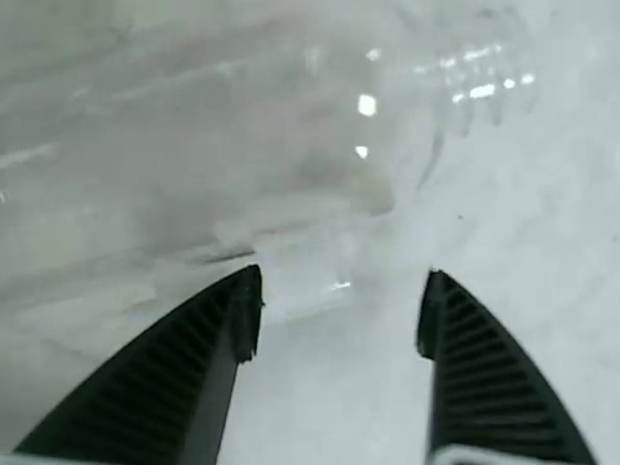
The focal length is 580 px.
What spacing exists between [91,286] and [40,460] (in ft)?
0.245

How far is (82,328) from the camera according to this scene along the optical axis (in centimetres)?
15.2

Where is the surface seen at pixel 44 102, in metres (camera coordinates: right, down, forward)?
(-0.059, -0.029, 0.128)

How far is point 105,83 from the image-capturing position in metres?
0.126

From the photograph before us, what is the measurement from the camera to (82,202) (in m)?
0.137

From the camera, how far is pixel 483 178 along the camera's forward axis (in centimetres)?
13.5

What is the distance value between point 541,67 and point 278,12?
5.7 cm

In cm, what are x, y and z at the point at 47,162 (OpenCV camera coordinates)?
(-6.1, -1.6, 13.3)

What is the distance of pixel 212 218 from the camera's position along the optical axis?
13.9cm

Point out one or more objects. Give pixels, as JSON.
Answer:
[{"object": "clear bottle", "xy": [134, 160]}]

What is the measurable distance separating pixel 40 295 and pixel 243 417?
0.063m

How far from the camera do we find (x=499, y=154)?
0.435 ft

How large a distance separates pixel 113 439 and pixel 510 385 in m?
0.063

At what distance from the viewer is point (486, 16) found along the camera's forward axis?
4.74 inches

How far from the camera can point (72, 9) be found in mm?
119
